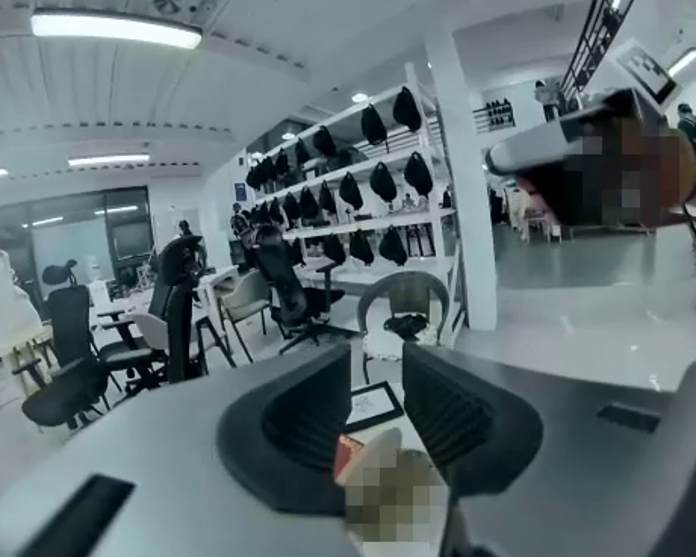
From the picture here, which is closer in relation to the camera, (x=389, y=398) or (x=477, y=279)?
(x=389, y=398)

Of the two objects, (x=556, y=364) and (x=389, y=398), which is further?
(x=556, y=364)

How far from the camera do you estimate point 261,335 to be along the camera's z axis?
8.342 ft

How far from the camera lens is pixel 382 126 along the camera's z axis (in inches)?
48.72

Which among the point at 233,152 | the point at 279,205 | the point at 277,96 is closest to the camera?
the point at 279,205

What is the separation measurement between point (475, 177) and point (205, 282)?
253.1cm

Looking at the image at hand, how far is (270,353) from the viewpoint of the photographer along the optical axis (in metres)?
2.126

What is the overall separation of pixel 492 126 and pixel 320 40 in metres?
6.579

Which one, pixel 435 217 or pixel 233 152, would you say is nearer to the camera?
pixel 435 217

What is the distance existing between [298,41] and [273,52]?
0.294 meters

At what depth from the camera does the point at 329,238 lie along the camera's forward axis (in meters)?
1.735

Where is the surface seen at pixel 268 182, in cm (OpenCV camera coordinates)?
(-82.6, -94.6, 213.5)

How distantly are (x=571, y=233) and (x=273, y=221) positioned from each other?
3874mm

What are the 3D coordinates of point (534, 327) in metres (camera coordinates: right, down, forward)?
(1.461, 0.456, 1.494)

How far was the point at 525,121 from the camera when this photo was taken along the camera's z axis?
4.344m

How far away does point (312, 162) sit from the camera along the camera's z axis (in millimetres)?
1935

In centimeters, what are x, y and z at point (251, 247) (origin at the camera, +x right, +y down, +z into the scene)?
(-77.9, -23.3, 179.0)

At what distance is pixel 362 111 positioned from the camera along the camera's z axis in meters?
1.296

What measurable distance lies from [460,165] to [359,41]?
166.4 centimetres

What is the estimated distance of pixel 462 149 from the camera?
1.390m

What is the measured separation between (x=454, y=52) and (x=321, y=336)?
9.076 ft

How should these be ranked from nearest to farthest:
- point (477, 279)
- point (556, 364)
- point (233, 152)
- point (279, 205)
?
point (556, 364) → point (477, 279) → point (279, 205) → point (233, 152)

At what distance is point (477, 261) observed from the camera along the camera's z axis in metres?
1.615
